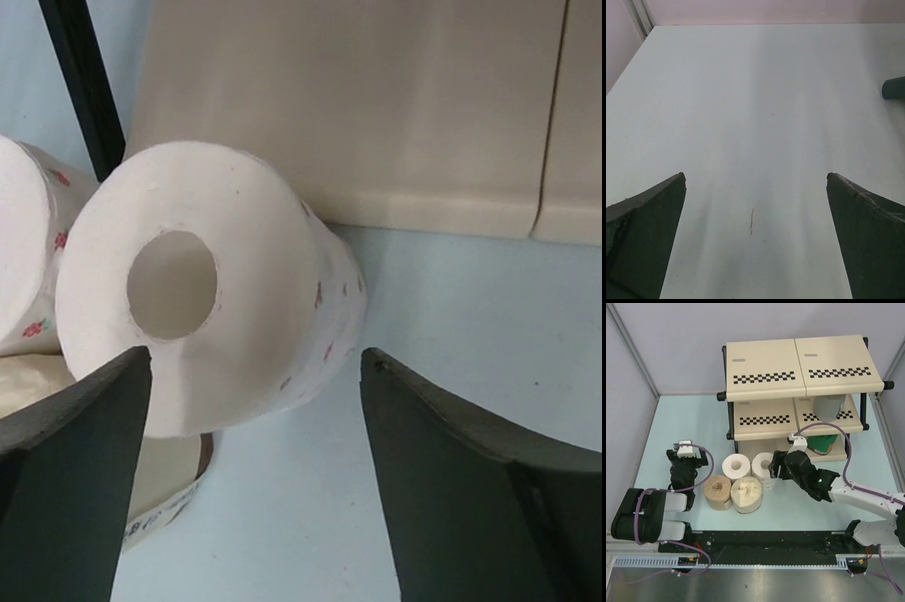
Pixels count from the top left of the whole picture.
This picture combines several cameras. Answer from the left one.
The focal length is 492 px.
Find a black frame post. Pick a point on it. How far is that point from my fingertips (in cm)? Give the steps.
Where the fingertips would meet: pixel (250, 360), depth ~ 14.9 cm
Black frame post: pixel (83, 74), depth ~ 26.7 cm
Forward = object depth - fingertip depth = 26.7 - 14.9 = 11.8 cm
Right of the fingertips ~ -9.3 cm
Down from the fingertips ~ -14.3 cm
Distance = sqrt(forward**2 + right**2 + down**2) = sqrt(11.8**2 + (-9.3)**2 + (-14.3)**2) = 20.7 cm
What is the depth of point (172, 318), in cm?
18.1
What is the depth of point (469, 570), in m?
0.07
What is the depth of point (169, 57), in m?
0.29
